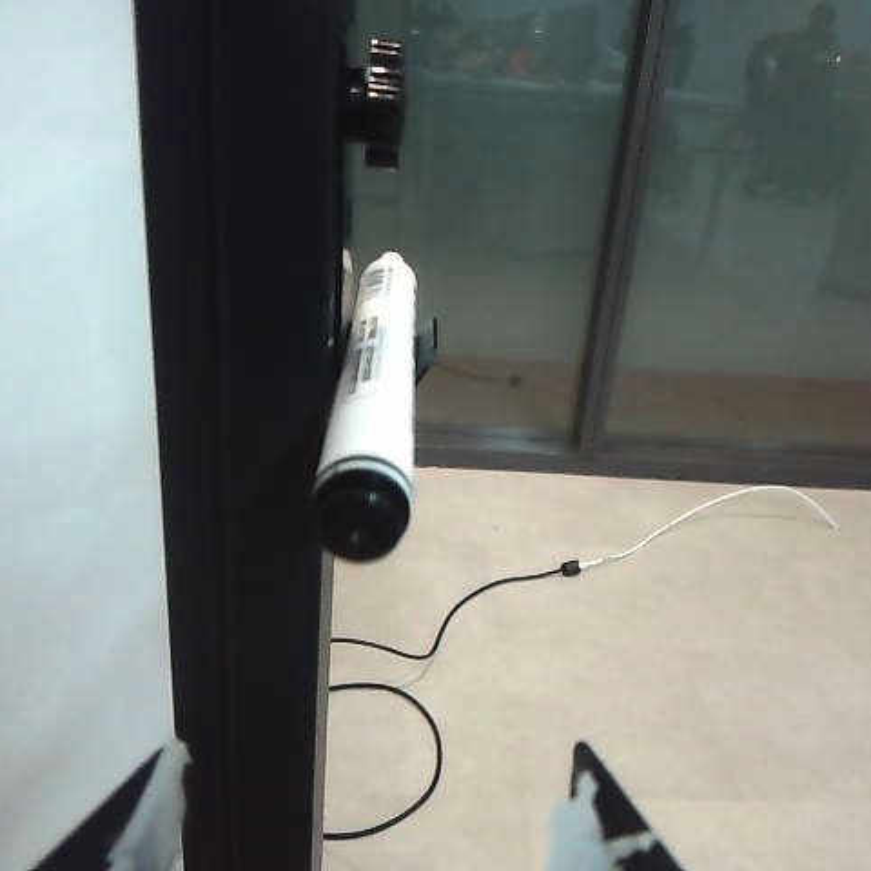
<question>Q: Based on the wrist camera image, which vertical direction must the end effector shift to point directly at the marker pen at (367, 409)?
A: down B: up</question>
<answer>B</answer>
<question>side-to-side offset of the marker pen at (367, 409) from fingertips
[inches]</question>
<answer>Left: 0.3 inches.</answer>
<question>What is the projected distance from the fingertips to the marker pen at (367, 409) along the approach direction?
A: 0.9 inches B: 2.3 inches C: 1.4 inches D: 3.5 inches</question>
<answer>B</answer>
